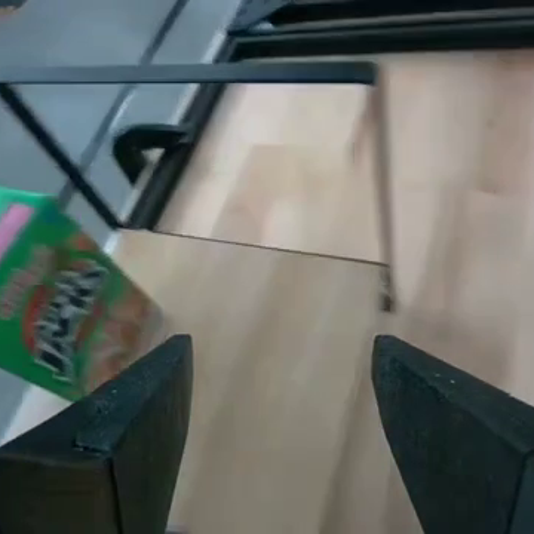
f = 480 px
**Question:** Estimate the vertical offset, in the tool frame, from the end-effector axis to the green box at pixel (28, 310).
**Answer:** 3.3 cm down

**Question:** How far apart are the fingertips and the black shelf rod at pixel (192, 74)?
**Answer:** 13.3 cm

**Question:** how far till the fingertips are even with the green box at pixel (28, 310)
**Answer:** 9.6 cm

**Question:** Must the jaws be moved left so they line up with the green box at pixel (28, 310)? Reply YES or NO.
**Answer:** YES

